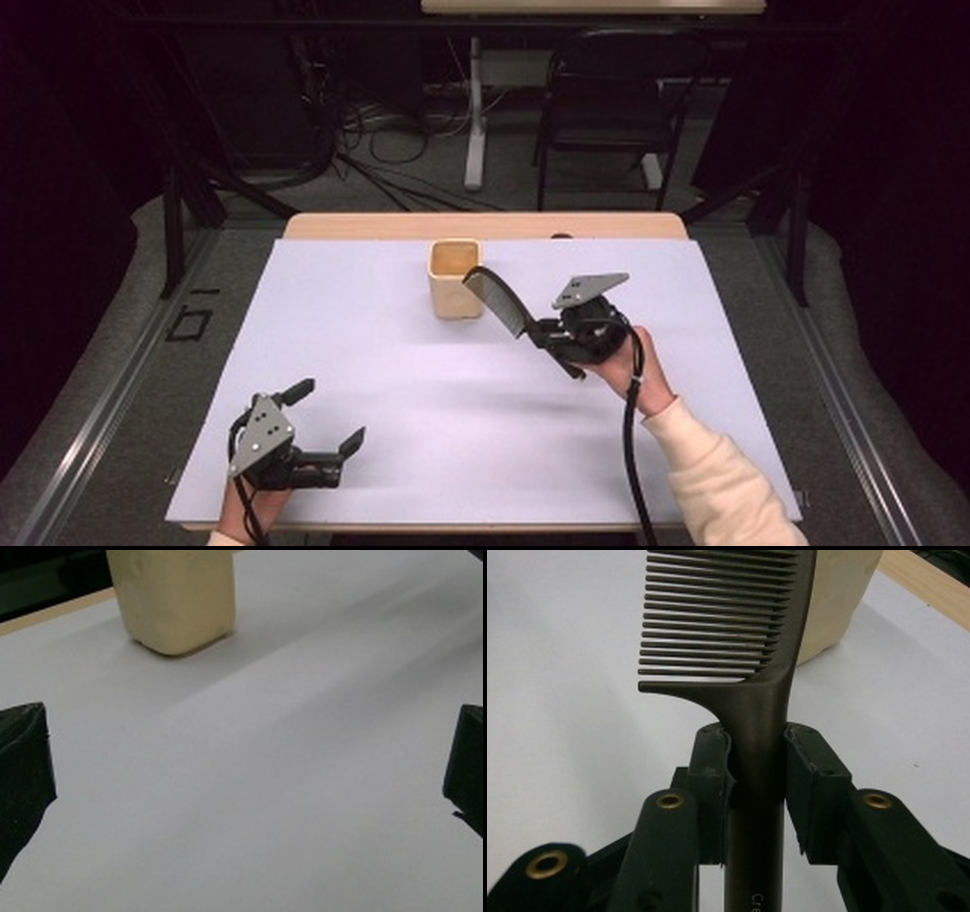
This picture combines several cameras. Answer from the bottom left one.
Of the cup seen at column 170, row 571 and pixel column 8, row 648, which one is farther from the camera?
pixel column 8, row 648
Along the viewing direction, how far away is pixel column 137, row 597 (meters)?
~0.308 m
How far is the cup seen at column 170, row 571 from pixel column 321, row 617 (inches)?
~6.2 in
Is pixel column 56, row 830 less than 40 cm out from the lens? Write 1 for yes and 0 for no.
1
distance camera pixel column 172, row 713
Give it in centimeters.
~26.7 cm
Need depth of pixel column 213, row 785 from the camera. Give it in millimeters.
~215 mm
